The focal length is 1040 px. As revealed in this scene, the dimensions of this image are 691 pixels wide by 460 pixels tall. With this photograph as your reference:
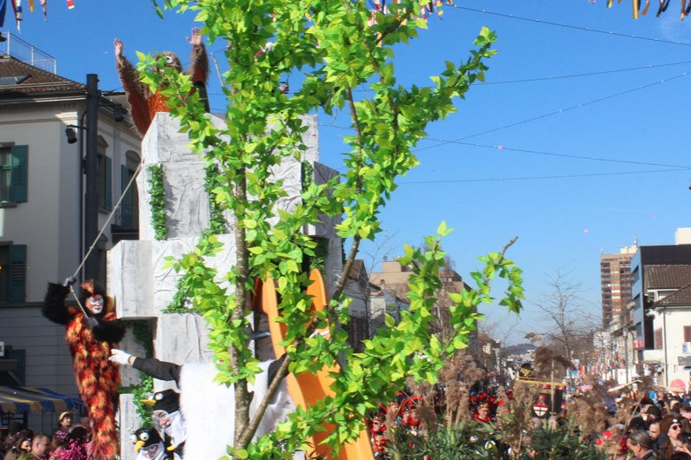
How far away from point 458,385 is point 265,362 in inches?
47.9

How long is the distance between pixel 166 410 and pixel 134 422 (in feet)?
2.92

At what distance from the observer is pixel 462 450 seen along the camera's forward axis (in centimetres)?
622

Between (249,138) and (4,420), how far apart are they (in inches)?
862

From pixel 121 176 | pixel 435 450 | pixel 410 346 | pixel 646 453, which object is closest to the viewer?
pixel 410 346

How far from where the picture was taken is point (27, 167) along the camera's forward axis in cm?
3051

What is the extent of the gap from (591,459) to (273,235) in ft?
9.54

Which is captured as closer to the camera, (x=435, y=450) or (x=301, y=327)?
(x=301, y=327)

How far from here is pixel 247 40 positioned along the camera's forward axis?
4536 millimetres

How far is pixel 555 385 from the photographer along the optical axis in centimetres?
649

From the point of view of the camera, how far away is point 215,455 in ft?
20.4

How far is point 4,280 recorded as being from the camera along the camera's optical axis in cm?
3033

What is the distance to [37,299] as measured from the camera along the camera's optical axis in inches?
1188

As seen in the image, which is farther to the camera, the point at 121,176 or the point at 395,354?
the point at 121,176

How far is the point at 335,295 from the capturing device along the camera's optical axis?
4706 mm

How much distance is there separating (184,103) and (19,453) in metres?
7.06

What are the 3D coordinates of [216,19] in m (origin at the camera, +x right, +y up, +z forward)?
(-0.55, 0.91, 4.48)

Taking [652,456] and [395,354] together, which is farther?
[652,456]

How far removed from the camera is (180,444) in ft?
22.2

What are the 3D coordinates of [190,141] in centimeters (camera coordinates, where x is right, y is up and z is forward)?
(-71, 40, 477)

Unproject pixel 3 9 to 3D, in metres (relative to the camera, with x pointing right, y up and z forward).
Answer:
(-3.07, 1.98, 9.37)

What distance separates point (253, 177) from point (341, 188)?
16.3 inches

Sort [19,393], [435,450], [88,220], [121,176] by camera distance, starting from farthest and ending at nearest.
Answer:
[121,176], [19,393], [88,220], [435,450]
